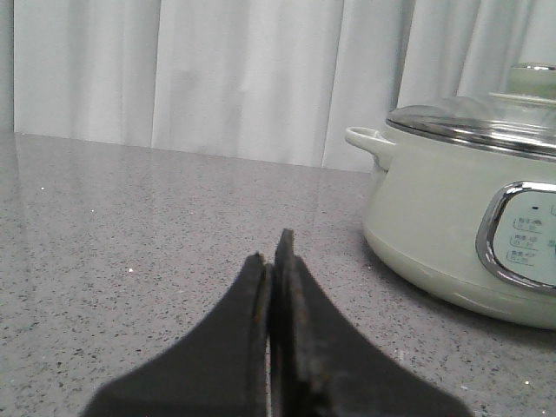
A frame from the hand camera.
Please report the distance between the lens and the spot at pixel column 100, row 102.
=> About 762 millimeters
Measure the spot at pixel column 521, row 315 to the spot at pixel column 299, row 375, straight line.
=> About 296 millimeters
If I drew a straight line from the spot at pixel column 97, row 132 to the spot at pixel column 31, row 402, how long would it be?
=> About 643 millimeters
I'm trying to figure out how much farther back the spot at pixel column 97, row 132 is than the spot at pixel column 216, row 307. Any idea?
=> About 690 millimeters
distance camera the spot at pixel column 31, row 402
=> About 209 millimeters
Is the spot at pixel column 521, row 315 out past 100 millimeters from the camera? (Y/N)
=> Y
